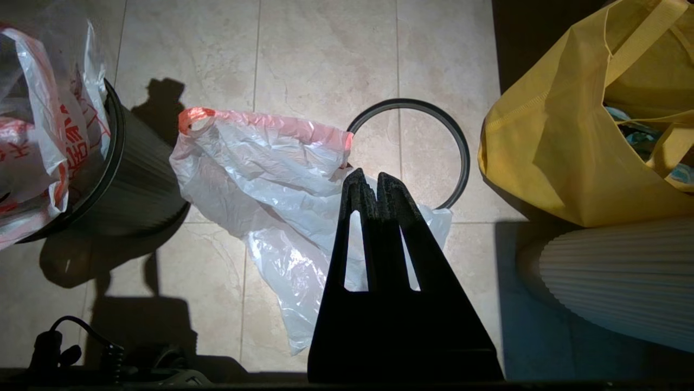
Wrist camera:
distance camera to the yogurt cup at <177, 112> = no yogurt cup visible
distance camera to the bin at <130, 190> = 0.506 metres
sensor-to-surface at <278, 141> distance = 0.409 metres
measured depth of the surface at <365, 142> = 0.731 metres
